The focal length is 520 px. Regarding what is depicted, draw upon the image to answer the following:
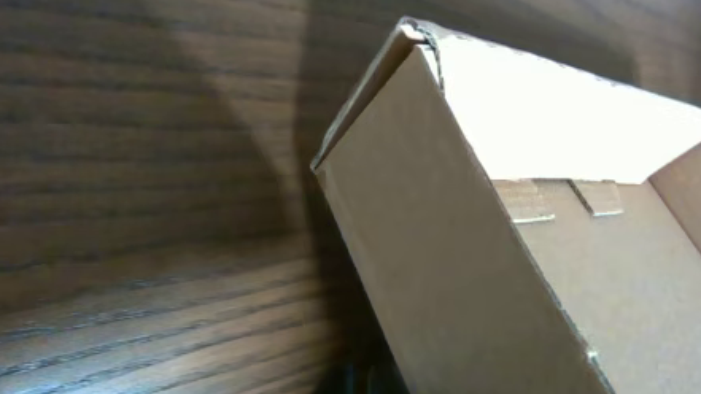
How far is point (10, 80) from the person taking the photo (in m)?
0.09

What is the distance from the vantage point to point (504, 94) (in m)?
0.12

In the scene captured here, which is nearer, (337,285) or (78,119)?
(78,119)

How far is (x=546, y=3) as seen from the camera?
0.618ft

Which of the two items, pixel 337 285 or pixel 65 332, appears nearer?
pixel 65 332

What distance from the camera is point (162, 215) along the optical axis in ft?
0.34

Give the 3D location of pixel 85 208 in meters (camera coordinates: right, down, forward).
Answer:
(-0.049, 0.002, 0.095)

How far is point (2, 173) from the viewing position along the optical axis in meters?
0.09

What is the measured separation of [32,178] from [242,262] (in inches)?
1.80

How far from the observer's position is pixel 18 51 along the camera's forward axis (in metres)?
0.09

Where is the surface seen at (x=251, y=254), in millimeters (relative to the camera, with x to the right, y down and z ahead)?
(-23, 13, 120)

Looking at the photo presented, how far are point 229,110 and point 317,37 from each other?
0.096 feet

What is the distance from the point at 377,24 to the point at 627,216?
0.13 meters

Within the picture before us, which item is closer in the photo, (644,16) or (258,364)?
(258,364)

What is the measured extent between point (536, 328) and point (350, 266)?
6.7cm

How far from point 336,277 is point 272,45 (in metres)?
0.06

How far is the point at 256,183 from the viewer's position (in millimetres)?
118

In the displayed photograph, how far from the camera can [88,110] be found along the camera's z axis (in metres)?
0.09

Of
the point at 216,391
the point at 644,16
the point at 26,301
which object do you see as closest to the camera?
the point at 26,301

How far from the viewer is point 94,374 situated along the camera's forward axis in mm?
99

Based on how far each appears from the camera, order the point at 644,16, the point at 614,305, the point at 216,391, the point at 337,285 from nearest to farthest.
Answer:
the point at 216,391, the point at 337,285, the point at 614,305, the point at 644,16

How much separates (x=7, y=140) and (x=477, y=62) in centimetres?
8.8

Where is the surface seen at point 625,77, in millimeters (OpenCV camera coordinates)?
(130, -57, 242)
